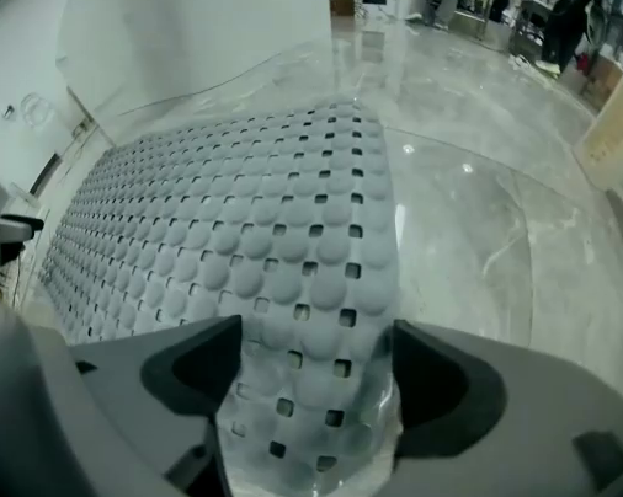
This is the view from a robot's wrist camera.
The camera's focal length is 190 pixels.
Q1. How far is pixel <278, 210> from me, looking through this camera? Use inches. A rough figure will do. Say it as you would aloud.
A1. six inches

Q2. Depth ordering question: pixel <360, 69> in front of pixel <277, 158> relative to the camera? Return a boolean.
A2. false

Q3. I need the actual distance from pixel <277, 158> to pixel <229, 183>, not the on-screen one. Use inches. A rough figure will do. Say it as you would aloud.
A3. two inches

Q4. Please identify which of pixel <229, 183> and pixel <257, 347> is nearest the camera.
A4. pixel <257, 347>

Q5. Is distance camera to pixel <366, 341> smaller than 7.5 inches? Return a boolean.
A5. true

